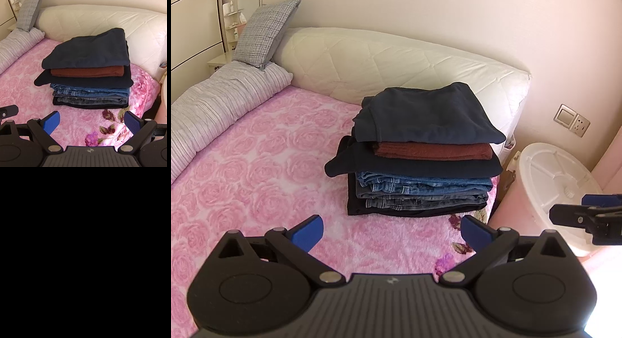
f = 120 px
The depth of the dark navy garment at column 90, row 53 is 14.2 in.
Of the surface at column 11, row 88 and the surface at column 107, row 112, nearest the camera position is the surface at column 107, row 112.
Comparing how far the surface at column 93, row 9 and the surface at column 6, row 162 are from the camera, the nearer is the surface at column 6, row 162.
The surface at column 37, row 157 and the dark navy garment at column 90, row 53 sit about 13.5 in from each other.
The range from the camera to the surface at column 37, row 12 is 33.0 in.
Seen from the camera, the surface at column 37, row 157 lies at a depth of 1.9 in.
